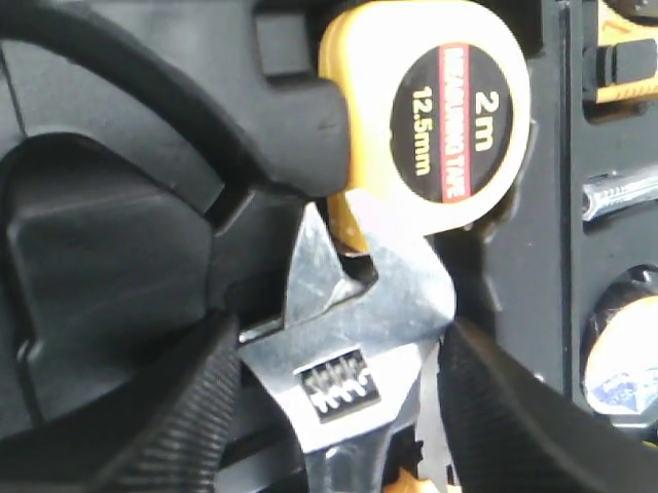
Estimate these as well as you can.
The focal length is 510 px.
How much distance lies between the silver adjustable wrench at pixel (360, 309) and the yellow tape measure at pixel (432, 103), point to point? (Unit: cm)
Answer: About 5.6 centimeters.
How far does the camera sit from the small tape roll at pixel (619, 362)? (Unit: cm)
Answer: About 19.4 centimeters.
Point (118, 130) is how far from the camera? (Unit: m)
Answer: About 0.121 meters.
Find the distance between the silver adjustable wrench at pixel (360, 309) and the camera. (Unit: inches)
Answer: About 4.6 inches.
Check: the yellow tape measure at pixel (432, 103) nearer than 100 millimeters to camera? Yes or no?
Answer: No.
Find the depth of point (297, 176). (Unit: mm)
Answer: About 120 millimeters.
